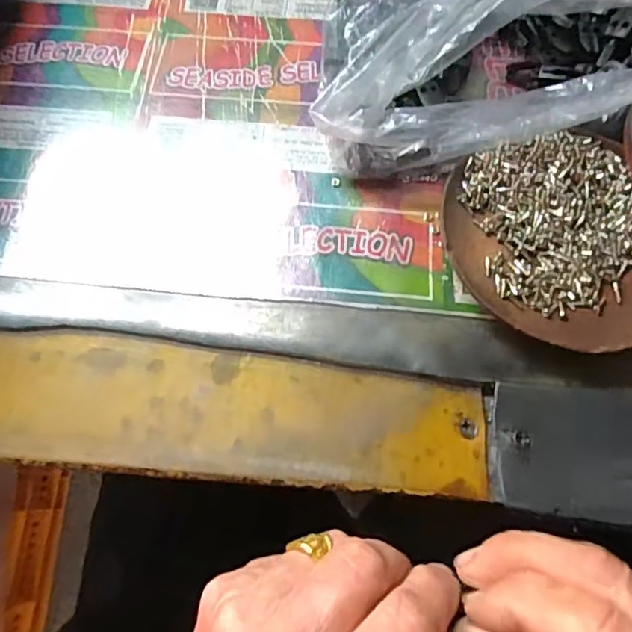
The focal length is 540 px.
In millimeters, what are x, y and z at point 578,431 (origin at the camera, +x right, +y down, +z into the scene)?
(108, 45, 238)

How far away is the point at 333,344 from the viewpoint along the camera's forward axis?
0.837 feet

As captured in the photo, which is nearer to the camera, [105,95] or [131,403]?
[131,403]

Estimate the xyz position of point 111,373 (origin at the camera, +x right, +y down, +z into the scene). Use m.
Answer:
(-0.094, 0.023, 0.257)

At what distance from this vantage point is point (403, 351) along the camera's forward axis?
252mm

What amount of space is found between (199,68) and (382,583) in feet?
0.906

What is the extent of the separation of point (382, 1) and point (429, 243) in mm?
143

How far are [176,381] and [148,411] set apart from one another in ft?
0.057

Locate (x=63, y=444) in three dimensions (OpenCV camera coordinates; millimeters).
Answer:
(-111, 53, 251)

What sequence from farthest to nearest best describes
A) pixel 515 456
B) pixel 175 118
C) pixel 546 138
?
1. pixel 175 118
2. pixel 546 138
3. pixel 515 456

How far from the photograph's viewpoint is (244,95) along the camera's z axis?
11.84 inches

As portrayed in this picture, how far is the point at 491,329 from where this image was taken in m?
0.255

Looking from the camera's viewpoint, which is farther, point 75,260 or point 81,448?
point 75,260

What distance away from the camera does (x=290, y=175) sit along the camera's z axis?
28.7cm

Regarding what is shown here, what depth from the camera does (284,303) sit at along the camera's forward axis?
0.852 feet

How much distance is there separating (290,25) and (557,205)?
0.195 m

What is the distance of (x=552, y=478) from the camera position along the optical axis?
0.234 meters

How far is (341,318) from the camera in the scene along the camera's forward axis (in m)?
0.258

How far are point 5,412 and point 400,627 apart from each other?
18.5 centimetres

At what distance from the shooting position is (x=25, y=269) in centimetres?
27.3

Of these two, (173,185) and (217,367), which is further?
(173,185)

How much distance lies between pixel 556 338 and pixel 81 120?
27.5 centimetres

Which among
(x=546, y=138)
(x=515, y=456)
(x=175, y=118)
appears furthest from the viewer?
(x=175, y=118)
